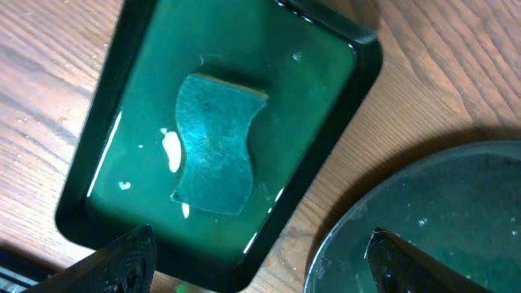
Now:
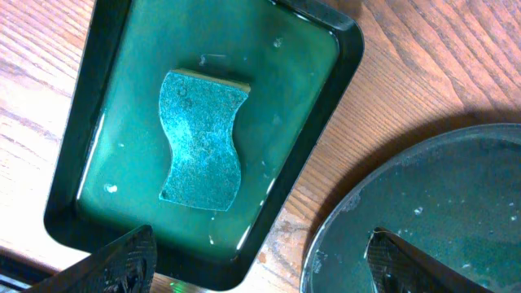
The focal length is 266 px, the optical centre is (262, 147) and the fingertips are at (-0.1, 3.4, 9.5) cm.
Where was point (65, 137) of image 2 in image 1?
[83, 135]
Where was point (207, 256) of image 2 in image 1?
[213, 259]
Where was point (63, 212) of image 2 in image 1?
[73, 209]
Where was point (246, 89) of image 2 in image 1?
[264, 96]
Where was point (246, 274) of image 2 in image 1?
[253, 277]
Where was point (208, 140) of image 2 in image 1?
[223, 145]
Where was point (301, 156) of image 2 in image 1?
[314, 165]
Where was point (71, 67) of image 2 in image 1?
[89, 65]
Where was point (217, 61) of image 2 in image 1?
[237, 67]
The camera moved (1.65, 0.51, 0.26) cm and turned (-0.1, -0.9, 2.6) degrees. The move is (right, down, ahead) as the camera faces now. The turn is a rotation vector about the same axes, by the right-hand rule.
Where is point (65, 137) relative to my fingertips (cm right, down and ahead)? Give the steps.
Match in image 1: (83, 135)
Lens distortion: small
Without the rotation = (83, 135) rotated by (0.1, 0.9, -2.6) degrees = (89, 143)
Disparity in x = 89 − 65 = 24 px
Pixels from centre = 89 − 262 = -173 px
Depth = (focal length × move right − pixels from centre × move ahead) ÷ disparity = (266 × 1.65 − (-173) × 0.26) ÷ 24 = (438.9 − (-44.98)) ÷ 24 = 483.88 ÷ 24 = 20.2 cm
Right of the camera ≈ -15.2 cm
Down from the camera ≈ -0.7 cm
Offset = (right, down, depth) − fingertips = (-15.2, -0.7, 20.2) − (-0.1, 3.4, 9.5) = (-15.1, -4.1, 10.7) cm
Is that point where the fingertips would close? no
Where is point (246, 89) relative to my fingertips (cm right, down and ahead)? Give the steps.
Match in image 1: (264, 96)
Lens distortion: small
Without the rotation = (264, 96) rotated by (0.1, 0.9, -2.6) degrees = (266, 95)
Disparity in x = 266 − 246 = 20 px
Pixels from centre = 266 − 262 = 4 px
Depth = (focal length × move right − pixels from centre × move ahead) ÷ disparity = (266 × 1.65 − 4 × 0.26) ÷ 20 = (438.9 − 1.04) ÷ 20 = 437.86 ÷ 20 = 21.9 cm
Right of the camera = (x − centre x) × depth ÷ focal length = (246 − 262) × 21.9 ÷ 266 = -1.3 cm
Down from the camera = (y − centre y) × depth ÷ focal length = (89 − 147) × 21.9 ÷ 266 = -4.8 cm
Offset = (right, down, depth) − fingertips = (-1.3, -4.8, 21.9) − (-0.1, 3.4, 9.5) = (-1.2, -8.2, 12.4) cm
Is that point where the fingertips would close? no
